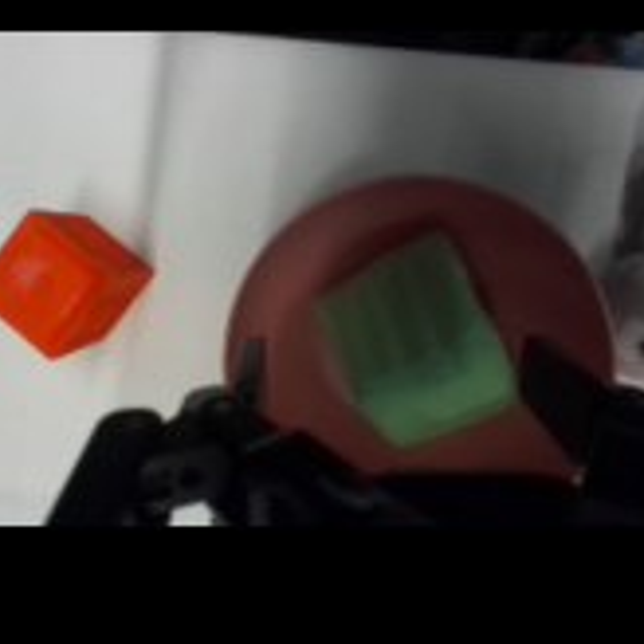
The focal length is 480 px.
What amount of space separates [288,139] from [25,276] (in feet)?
0.513

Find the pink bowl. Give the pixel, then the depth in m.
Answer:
(292, 280), 0.251 m

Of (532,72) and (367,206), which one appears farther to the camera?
(532,72)

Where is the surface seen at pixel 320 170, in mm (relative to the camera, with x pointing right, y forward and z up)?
(-1, 267, 87)

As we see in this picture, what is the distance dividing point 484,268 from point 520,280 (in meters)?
0.018

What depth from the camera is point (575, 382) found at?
0.413 ft

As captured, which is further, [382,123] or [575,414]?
[382,123]

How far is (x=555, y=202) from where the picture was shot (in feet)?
0.858

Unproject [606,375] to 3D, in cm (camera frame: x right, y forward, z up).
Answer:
(12.8, 21.9, -2.4)

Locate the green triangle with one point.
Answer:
[410,339]

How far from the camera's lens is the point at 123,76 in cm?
26.5

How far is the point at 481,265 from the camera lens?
248mm

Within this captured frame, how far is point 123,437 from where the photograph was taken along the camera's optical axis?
3.82 inches

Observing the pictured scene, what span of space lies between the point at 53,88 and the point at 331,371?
9.26 inches

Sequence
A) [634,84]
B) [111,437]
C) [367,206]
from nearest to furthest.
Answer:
[111,437] < [367,206] < [634,84]

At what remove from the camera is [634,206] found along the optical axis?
0.851ft

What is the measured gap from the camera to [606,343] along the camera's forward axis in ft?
0.696

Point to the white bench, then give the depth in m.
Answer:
(225, 135), 0.267 m

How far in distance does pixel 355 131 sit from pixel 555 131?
0.110m

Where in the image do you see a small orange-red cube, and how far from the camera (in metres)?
[60, 280], 0.231 metres

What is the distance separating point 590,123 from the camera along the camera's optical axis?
0.255 meters
